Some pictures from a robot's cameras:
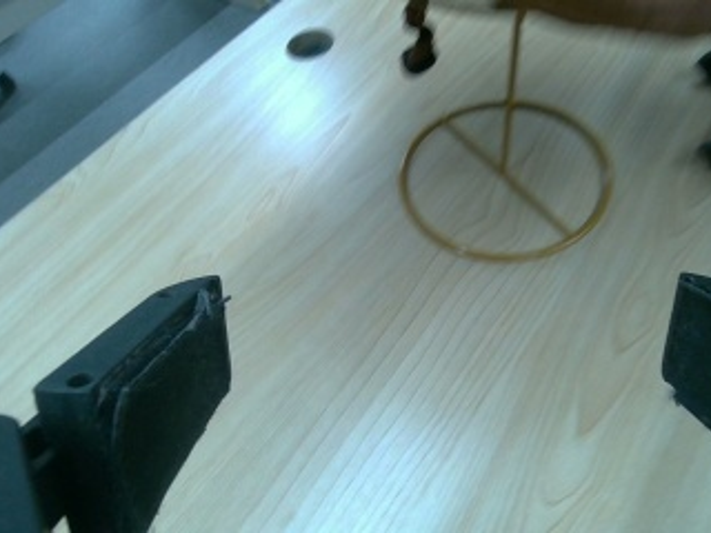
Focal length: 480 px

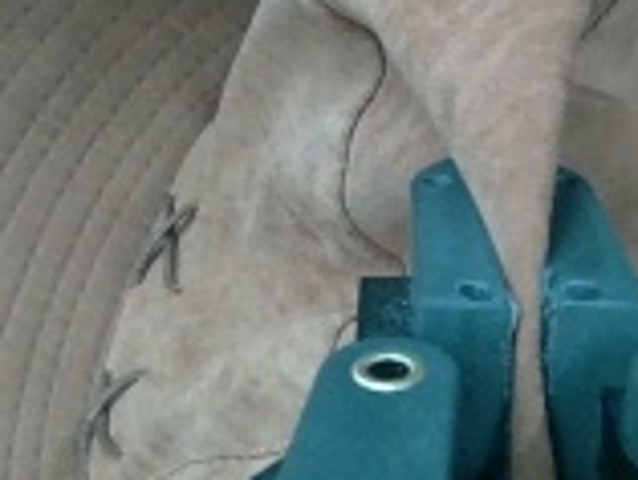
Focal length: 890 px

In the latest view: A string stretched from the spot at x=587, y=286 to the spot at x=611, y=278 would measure 3 mm.
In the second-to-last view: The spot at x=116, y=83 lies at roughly 1580 mm from the camera.
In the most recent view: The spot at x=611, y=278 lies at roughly 85 mm from the camera.
